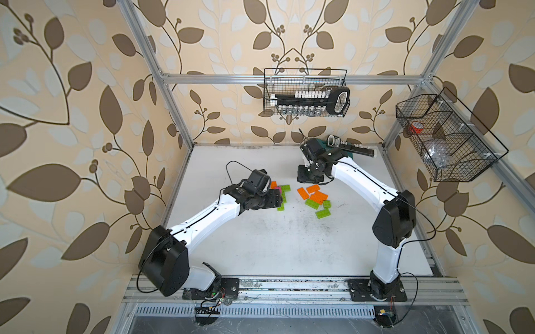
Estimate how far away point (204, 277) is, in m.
0.601
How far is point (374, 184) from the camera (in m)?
0.534
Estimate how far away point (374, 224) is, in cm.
53.9
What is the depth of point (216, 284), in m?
0.661
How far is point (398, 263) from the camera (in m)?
0.587
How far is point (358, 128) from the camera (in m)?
1.174
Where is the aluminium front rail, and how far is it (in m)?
(319, 290), 0.767 m
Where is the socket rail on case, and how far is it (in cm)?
(332, 140), 116.1 cm
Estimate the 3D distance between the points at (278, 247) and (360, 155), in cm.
65.5
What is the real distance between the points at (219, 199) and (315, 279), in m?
0.516
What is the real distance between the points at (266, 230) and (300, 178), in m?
0.302
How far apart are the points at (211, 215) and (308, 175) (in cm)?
39.0
